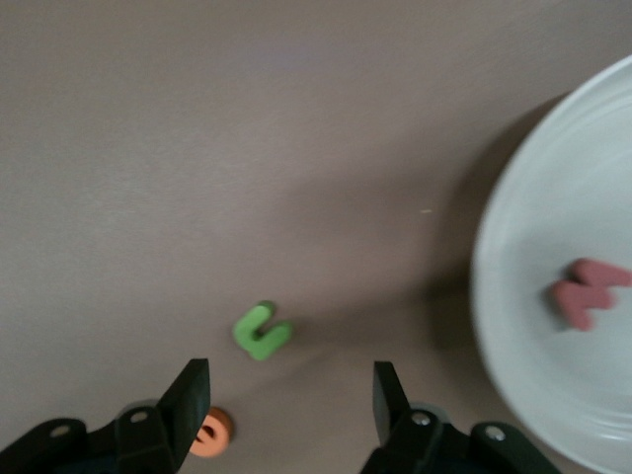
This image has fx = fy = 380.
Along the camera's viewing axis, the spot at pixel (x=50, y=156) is 0.193 meters out.
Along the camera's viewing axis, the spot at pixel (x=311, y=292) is 0.196 meters out.
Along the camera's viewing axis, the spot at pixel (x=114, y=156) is 0.191 meters out.
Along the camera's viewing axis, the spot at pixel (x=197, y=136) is 0.187 meters out.
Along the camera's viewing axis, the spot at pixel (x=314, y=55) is 0.179 meters out.
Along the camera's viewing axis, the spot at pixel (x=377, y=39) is 0.176 meters out.
